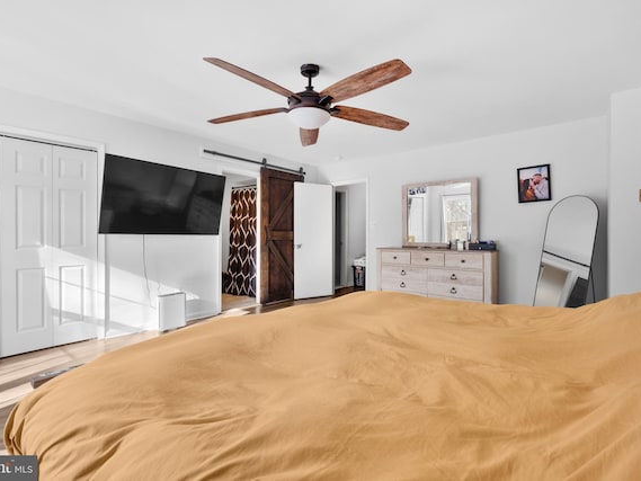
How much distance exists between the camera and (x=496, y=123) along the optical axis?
13.0ft

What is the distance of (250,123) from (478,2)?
2.61 m

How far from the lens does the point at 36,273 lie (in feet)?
10.6

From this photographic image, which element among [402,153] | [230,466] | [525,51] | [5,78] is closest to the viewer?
[230,466]

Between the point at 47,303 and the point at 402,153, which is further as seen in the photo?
the point at 402,153

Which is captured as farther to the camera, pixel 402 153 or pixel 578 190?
pixel 402 153

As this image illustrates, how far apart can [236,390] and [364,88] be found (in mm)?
1988

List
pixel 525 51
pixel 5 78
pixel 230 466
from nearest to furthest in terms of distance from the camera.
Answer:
1. pixel 230 466
2. pixel 525 51
3. pixel 5 78

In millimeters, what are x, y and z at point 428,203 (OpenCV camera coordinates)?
(1509, -518, 4932)

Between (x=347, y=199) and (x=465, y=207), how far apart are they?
2.92 meters

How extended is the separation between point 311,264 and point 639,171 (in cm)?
421

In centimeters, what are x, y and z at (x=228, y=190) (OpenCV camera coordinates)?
(-180, -96, 689)

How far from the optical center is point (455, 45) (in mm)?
2361

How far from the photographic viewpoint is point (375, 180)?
18.3 ft

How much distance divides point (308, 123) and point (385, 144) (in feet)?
8.03

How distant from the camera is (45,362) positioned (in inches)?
118

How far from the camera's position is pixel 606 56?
2.51 metres

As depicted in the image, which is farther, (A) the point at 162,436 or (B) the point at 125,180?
(B) the point at 125,180

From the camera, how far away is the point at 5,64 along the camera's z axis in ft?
8.67

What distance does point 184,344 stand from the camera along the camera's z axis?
1.31 m

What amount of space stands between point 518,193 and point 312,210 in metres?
3.04

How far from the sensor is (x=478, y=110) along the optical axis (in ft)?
11.7

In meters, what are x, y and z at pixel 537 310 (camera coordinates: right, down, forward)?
(1.14, 0.37, 1.86)
